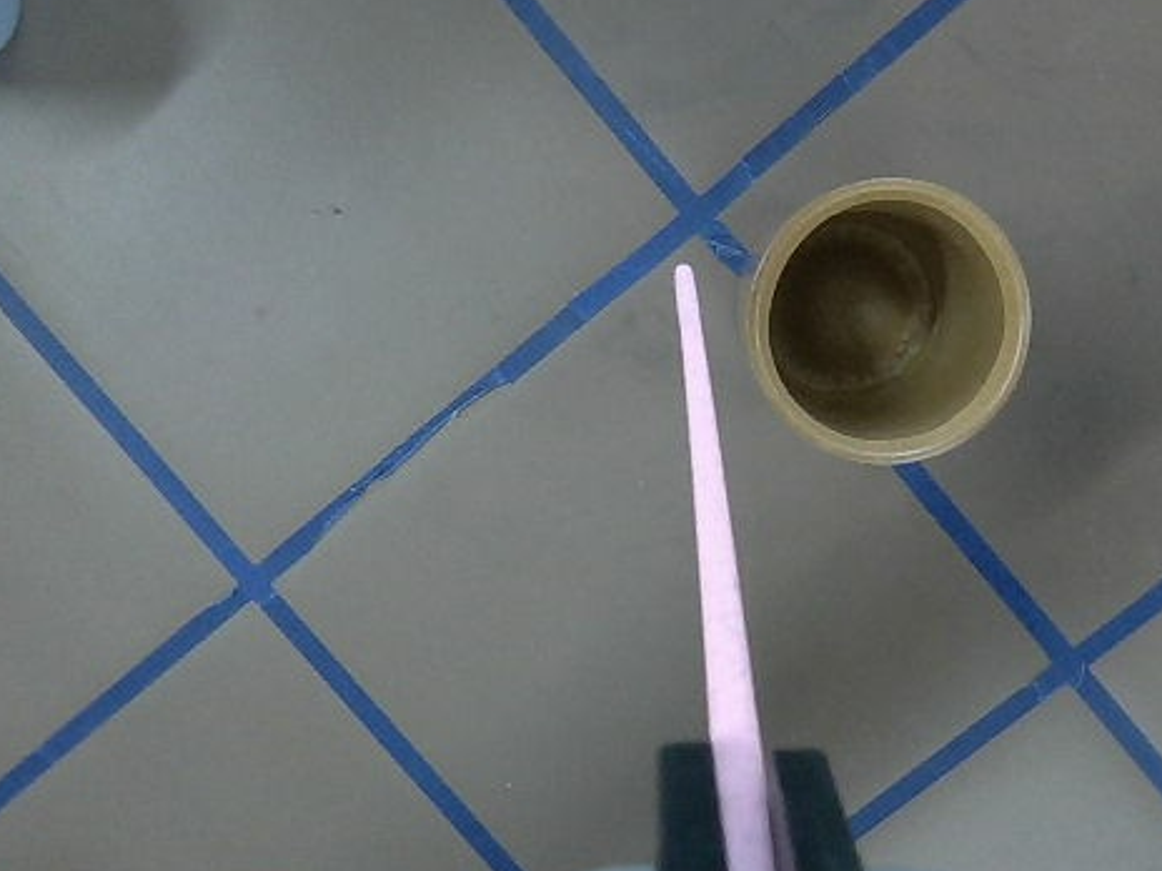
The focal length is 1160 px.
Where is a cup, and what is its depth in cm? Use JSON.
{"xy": [887, 301], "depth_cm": 45.9}
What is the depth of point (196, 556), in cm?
48.7
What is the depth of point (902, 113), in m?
0.45
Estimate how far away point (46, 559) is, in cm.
49.0
